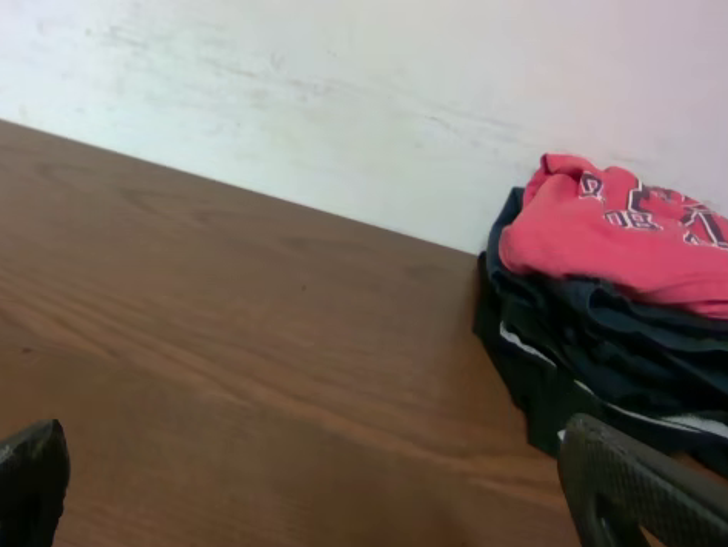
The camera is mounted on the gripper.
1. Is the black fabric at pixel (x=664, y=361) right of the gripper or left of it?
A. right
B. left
A
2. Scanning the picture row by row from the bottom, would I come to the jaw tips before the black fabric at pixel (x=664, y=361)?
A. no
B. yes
B
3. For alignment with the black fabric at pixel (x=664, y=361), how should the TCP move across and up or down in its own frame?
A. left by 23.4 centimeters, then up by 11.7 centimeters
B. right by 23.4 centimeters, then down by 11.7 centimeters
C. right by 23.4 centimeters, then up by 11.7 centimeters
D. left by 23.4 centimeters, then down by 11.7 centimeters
B
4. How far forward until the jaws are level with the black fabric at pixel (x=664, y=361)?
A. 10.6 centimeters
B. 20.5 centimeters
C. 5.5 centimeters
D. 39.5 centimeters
B
